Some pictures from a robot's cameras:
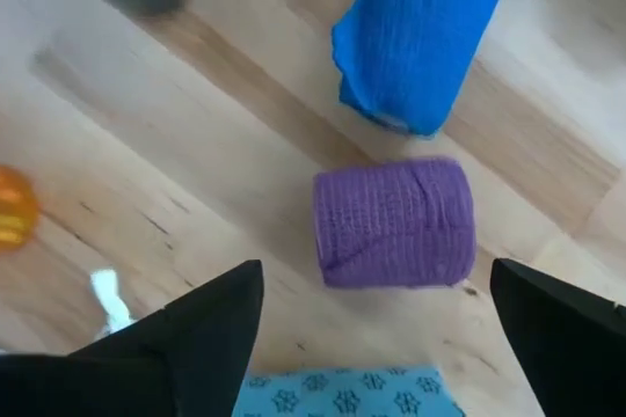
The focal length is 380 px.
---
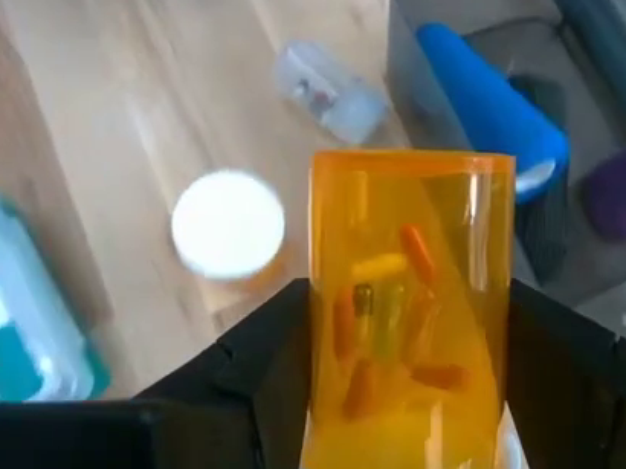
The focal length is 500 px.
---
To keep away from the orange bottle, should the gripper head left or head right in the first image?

right

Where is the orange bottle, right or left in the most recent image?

right

